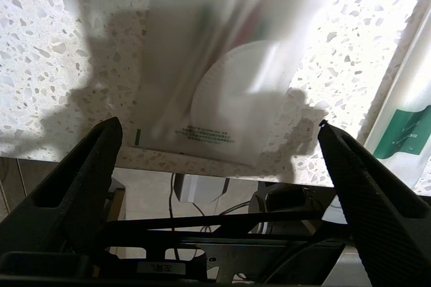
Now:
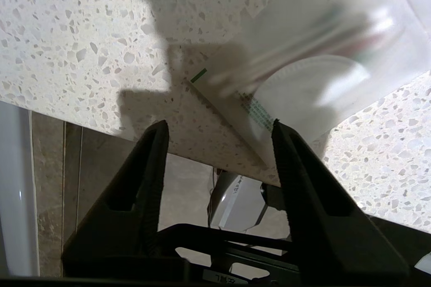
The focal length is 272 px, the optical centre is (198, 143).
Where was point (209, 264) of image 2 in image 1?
[143, 256]
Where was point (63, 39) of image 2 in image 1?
out of view
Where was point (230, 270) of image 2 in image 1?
[165, 257]
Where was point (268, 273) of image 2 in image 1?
[202, 251]
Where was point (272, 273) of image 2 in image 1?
[206, 250]
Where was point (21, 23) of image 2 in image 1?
out of view
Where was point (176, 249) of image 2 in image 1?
[107, 247]
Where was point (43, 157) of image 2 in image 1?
out of view
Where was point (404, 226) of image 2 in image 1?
[305, 185]
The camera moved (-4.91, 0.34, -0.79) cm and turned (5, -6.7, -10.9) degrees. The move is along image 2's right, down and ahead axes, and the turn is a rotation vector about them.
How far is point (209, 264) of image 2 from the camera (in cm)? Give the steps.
In image 1: (143, 256)
Lens distortion: small
Corrected for the turn = (143, 256) rotated by (-5, 6.7, 10.9) degrees = (151, 272)
Disparity in x = 151 − 209 = -58 px
Pixels from centre = 151 − 198 = -47 px
Depth = (focal length × move right − pixels from centre × move ahead) / disparity = (272 × (-4.91) − (-47) × (-0.79)) / (-58) = (-1335.52 − 37.13) / (-58) = -1372.65 / (-58) = 23.7 cm
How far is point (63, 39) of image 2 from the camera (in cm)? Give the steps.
In image 1: out of view, so can't triangulate
Depth by eye ≈ 14.1 cm
